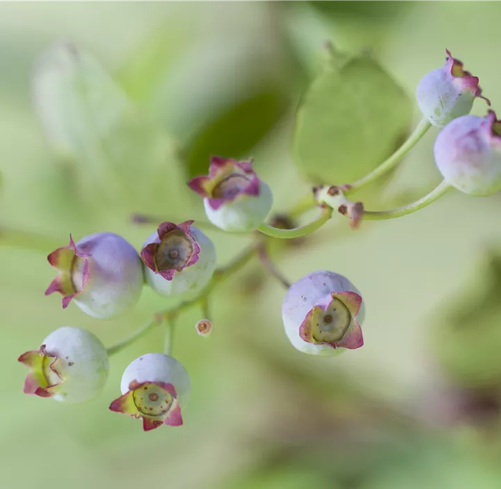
Taking its longest dimension, the berry cluster at <196, 263> measures about 6.2 cm.
The overall length of the green stem at <410, 206> works out to 1.0 cm.
The physical width of the green stem at <410, 206> comes out to 0.1 cm.
To fit around the unripe blueberry at <98, 274>, the fingers should spread 1.0 cm.
